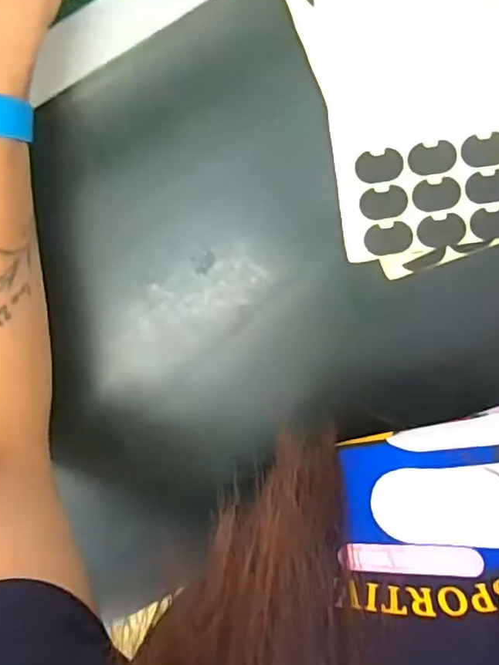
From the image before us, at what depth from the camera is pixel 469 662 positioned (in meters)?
0.179

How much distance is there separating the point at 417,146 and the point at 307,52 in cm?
8.5

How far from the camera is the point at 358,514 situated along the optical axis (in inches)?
8.89

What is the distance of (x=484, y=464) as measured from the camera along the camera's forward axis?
233mm

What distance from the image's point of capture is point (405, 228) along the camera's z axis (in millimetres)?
349

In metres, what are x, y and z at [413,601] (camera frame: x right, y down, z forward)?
(0.056, 0.091, 0.199)

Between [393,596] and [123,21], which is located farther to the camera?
[123,21]

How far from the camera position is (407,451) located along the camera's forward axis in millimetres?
248

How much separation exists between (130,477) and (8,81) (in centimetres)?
24.5

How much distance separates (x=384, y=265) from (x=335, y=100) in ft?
0.336

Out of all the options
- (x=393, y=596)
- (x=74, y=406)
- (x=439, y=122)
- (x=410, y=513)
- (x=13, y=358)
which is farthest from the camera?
(x=74, y=406)

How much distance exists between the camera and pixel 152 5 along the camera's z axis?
343 mm

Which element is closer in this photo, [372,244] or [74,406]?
[372,244]

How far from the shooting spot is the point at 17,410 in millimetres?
311

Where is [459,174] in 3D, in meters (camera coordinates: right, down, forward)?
(0.128, -0.096, 0.343)

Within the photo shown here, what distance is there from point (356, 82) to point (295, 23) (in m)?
0.048

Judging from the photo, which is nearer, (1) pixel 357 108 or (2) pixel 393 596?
(2) pixel 393 596

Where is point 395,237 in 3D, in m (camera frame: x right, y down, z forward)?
(0.090, -0.059, 0.350)

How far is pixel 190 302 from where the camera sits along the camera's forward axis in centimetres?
38.4

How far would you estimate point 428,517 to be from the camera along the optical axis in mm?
223

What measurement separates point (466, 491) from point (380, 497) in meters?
0.034

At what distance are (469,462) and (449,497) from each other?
18mm

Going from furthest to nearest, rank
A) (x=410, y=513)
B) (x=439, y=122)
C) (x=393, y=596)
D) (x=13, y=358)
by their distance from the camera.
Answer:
(x=439, y=122)
(x=13, y=358)
(x=410, y=513)
(x=393, y=596)
